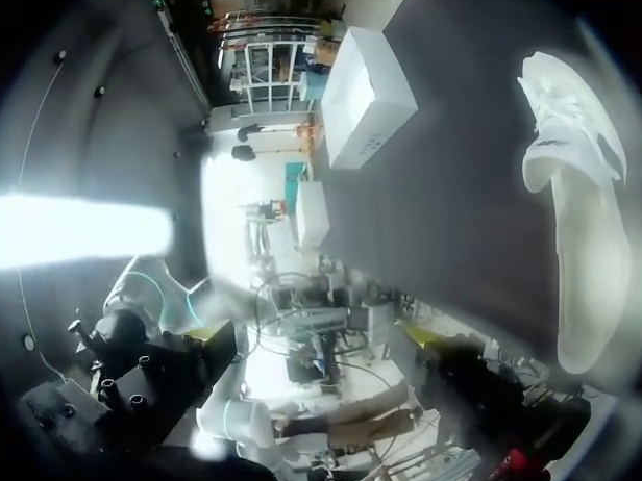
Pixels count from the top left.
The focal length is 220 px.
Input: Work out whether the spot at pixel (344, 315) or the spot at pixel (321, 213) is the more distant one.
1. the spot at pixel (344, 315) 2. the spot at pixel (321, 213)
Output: 1
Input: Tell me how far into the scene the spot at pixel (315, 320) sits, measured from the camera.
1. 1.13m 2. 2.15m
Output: 2
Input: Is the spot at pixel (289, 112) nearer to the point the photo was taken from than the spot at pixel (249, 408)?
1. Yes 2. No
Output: 2
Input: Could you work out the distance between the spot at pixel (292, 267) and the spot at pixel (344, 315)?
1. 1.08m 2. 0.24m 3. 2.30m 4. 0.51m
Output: 3
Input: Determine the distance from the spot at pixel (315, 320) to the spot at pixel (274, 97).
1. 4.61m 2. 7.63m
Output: 1
